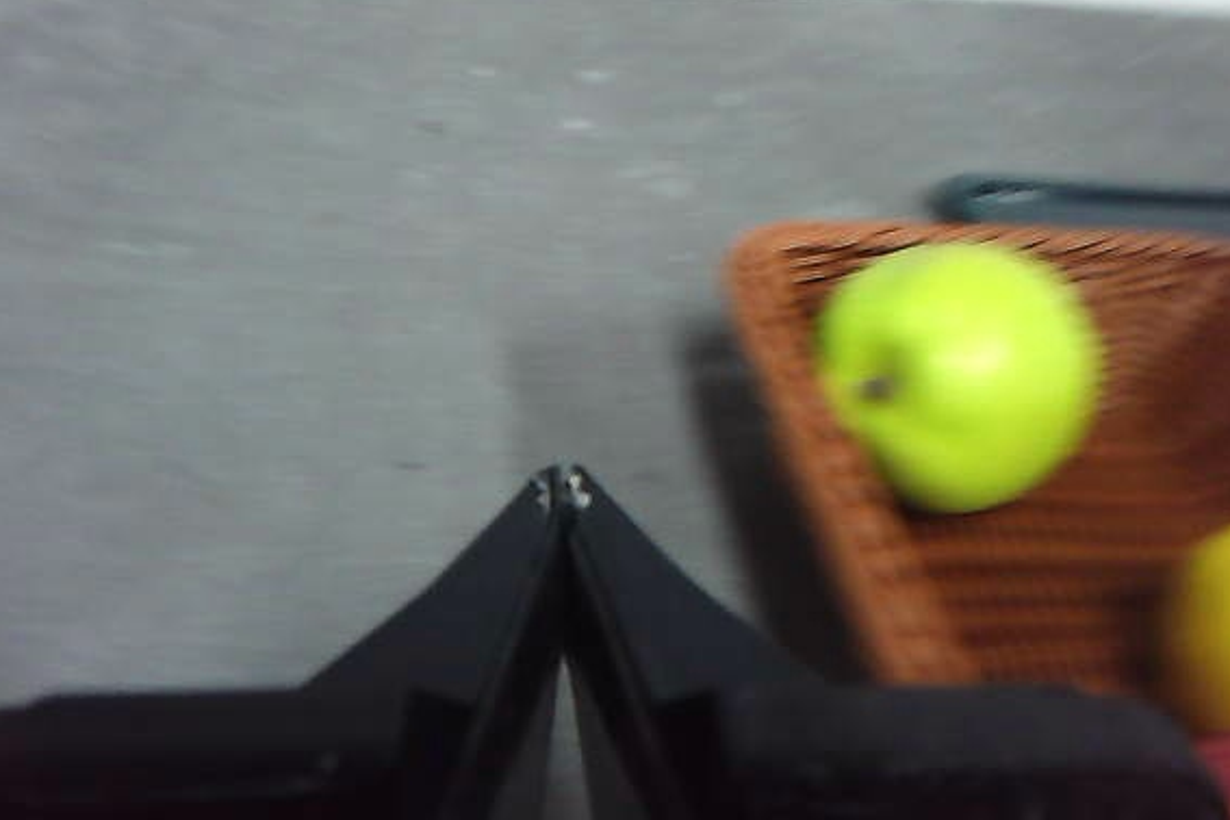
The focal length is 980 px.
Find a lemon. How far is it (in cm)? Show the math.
Pixel: (1207, 625)
Endpoints: (1202, 543), (1202, 725)
Size in the image = 725 - 543 = 182 px
Real size ≈ 4.2 cm
Distance = focal length · real size / size in the image = 980 · 4.2 / 182 = 22.6 cm
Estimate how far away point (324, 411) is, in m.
0.315
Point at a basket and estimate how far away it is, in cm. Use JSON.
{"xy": [940, 517], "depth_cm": 28.5}
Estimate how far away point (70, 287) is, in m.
0.355
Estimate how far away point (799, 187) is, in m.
0.484
